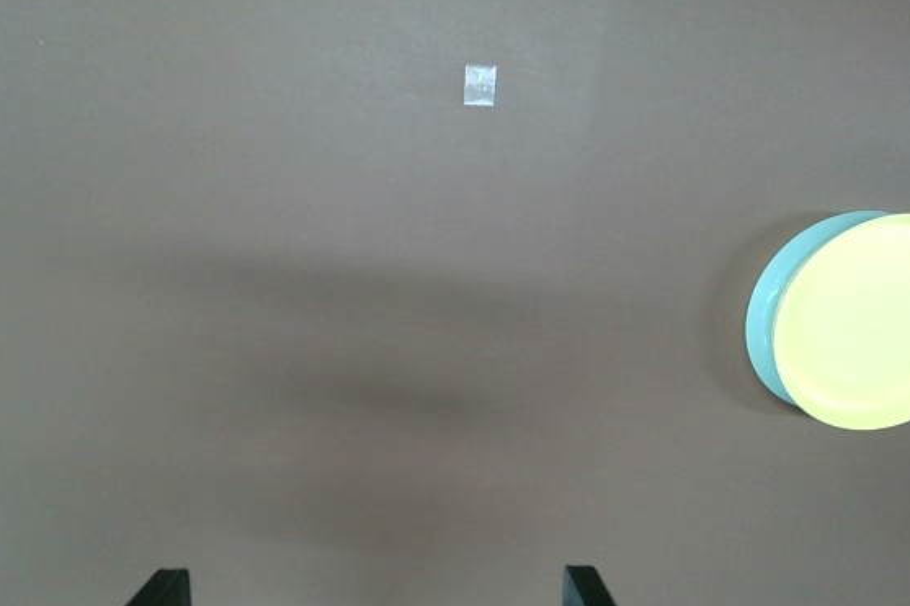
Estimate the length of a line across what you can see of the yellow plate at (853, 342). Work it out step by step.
Actual size ≈ 16.8 cm
Opposite edges: (853, 227), (853, 428)
Apparent size = 428 − 227 = 201 px
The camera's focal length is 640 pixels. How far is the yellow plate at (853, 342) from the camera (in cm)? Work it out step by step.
Depth = focal length × actual size / apparent size = 640 × 16.8 / 201 = 53.5 cm
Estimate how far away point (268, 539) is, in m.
0.612
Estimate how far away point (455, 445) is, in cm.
58.3
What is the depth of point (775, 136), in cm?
50.6
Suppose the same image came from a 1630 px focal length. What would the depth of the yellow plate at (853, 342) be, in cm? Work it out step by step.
Depth = focal length × actual size / apparent size = 1630 × 16.8 / 201 = 136.2 cm
